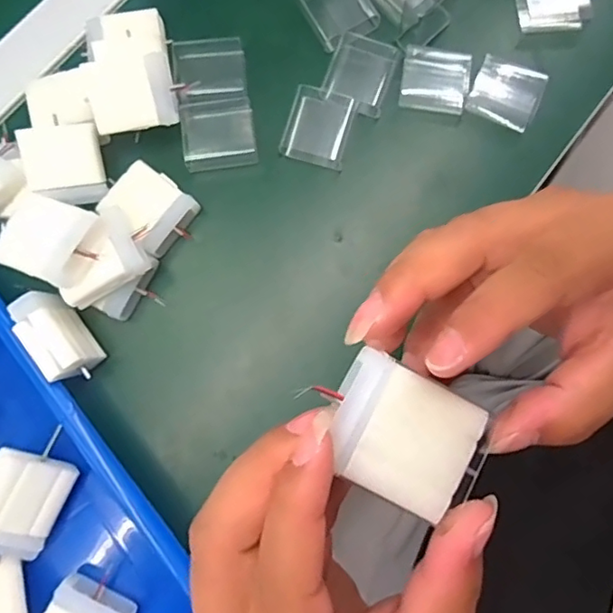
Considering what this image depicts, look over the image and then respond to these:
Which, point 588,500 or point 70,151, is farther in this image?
point 70,151

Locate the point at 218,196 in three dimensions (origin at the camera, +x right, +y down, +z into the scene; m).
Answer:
(-0.056, -0.073, 0.362)

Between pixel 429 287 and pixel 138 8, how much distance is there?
1.020 feet

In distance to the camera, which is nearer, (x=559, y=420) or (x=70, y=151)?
(x=559, y=420)

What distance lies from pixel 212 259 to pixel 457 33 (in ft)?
0.757

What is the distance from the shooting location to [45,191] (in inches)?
13.34

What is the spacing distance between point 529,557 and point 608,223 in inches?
7.83

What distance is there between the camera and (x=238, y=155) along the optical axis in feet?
1.177

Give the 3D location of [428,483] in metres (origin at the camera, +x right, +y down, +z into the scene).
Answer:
(0.040, 0.056, 0.185)

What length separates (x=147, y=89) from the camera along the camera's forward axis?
0.329 meters

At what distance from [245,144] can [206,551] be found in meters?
0.250

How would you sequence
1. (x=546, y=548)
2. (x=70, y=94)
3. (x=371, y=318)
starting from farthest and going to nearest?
(x=70, y=94) → (x=546, y=548) → (x=371, y=318)

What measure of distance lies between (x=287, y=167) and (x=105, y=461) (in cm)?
20.0

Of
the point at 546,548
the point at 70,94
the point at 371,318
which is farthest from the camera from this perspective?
the point at 70,94

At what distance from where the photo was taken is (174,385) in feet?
1.153

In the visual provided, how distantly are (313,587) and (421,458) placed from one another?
0.161ft

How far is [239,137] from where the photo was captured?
355 mm

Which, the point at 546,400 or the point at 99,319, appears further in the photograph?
the point at 99,319

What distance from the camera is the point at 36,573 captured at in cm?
33.3

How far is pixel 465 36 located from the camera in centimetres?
36.5

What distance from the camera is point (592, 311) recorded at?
0.194 meters

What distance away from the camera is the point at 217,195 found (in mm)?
362

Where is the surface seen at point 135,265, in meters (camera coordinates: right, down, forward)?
(-0.095, -0.025, 0.323)
